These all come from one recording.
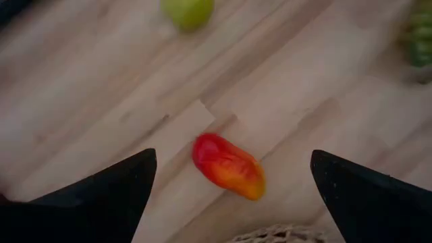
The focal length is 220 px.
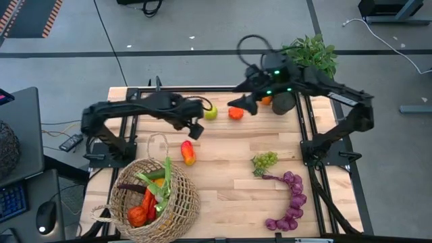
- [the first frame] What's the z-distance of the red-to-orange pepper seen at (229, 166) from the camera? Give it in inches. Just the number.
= 11.3
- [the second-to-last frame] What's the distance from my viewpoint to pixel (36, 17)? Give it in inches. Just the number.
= 12.2
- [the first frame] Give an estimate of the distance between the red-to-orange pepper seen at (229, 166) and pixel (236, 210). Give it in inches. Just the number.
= 4.0
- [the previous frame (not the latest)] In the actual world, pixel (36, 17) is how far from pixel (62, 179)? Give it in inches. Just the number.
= 9.3
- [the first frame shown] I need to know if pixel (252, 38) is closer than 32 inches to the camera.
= Yes.
